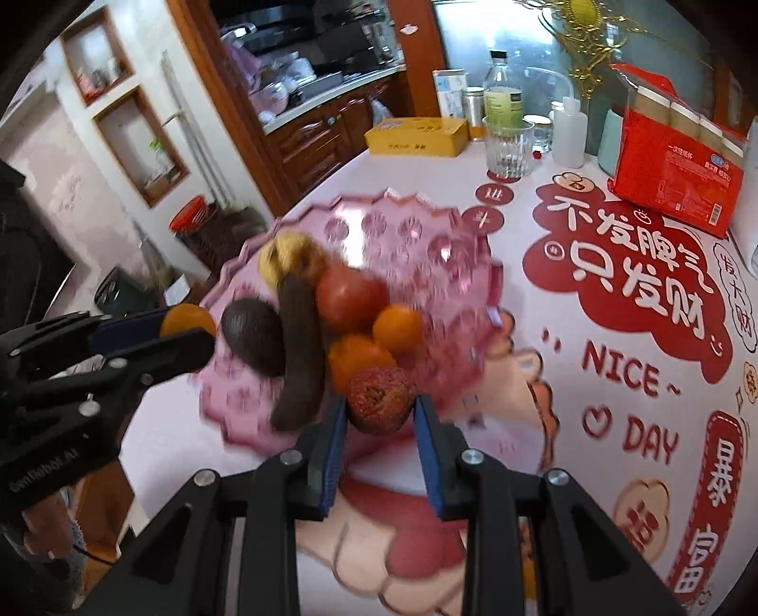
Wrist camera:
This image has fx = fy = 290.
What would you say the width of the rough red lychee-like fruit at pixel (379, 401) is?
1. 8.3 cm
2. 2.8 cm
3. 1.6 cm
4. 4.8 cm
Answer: 2
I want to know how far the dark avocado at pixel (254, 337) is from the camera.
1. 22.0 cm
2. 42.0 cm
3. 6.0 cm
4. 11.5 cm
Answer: 1
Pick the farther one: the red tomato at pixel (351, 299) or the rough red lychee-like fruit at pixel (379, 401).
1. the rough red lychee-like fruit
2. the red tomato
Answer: 2
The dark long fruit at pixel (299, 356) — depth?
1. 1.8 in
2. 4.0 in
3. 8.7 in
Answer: 3
